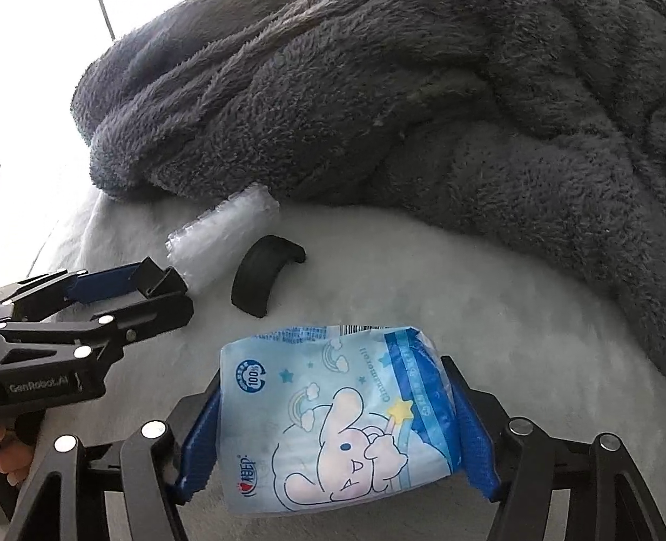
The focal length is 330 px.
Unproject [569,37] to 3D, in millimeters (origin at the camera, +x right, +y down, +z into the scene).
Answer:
(125, -125, 109)

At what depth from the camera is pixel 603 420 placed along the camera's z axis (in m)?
0.09

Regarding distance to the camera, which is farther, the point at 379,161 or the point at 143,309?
the point at 379,161

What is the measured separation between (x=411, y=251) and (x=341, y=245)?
39mm

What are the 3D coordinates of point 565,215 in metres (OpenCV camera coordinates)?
(0.109, -0.026, 0.127)

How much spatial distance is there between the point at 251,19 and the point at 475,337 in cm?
27.3

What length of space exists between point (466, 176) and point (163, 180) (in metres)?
0.18

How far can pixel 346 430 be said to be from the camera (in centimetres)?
8.2

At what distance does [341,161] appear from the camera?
0.17 metres

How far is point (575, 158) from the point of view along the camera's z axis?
0.12 metres

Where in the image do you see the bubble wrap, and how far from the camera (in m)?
[224, 243], 0.165 m

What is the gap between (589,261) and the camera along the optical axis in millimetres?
127

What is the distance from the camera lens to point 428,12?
0.420 ft

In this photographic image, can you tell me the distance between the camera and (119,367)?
0.467 ft

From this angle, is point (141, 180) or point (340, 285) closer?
point (340, 285)

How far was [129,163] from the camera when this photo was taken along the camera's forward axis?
0.583 ft

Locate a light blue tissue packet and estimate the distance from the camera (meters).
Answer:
[337, 412], 0.085 meters

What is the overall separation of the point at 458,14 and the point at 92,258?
11.22 inches

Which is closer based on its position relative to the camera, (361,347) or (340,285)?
(361,347)
